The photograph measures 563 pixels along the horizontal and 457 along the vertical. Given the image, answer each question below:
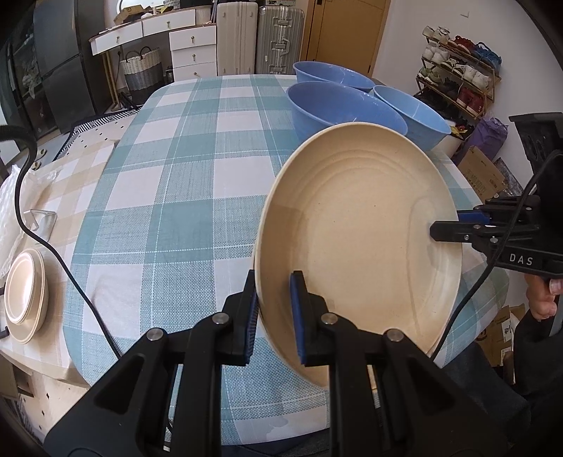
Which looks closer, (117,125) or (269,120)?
(269,120)

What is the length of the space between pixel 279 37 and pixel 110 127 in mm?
1815

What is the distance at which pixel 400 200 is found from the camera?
15.5 cm

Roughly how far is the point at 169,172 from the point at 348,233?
0.305 meters

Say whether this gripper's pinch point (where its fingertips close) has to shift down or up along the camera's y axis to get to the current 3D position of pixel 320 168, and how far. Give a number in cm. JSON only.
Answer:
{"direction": "up", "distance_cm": 6.8}

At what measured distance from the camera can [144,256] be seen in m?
0.231

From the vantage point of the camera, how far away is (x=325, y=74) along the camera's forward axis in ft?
1.597

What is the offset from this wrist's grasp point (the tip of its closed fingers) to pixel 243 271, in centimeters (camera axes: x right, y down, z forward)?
(-3.7, 2.2, 10.3)

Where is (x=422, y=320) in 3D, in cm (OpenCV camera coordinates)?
(13.2, 9.1, 14.7)

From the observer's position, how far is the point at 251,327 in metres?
0.076

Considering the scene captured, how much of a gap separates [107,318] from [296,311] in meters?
0.235

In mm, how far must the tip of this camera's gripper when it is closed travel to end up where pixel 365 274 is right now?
72

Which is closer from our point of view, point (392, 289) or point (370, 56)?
point (392, 289)

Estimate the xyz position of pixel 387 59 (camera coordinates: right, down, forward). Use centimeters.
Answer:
(164.4, -238.8, 219.2)

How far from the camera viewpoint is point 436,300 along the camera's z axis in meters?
0.152

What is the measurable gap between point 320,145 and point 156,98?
2.170ft

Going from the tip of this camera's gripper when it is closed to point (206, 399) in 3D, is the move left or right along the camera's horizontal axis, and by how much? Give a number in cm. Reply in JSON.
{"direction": "left", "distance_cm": 1.8}

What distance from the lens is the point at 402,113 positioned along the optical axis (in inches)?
12.19

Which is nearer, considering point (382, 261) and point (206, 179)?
point (382, 261)

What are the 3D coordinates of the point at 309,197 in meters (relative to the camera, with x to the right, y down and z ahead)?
(0.021, -0.015, 0.137)

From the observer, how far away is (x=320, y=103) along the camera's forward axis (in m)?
0.366

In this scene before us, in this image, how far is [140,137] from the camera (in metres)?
0.387

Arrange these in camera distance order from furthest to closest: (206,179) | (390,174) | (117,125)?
(117,125) → (206,179) → (390,174)

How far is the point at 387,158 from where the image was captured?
0.146 m

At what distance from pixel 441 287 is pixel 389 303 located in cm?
6.4

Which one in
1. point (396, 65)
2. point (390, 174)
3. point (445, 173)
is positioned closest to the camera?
point (390, 174)

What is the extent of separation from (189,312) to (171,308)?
2.1 cm
